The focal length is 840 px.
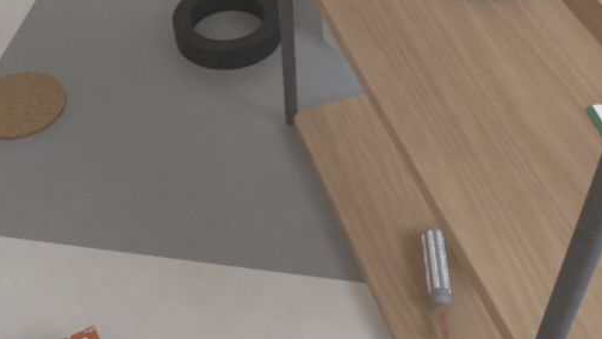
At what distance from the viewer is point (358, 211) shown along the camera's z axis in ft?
2.216

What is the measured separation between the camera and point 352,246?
658mm

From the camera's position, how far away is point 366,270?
0.637 m

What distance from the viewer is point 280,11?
0.666 metres

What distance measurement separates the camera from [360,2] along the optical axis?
0.558 m

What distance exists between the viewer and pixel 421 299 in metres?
0.618

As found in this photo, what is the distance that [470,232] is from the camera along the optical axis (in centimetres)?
42.8
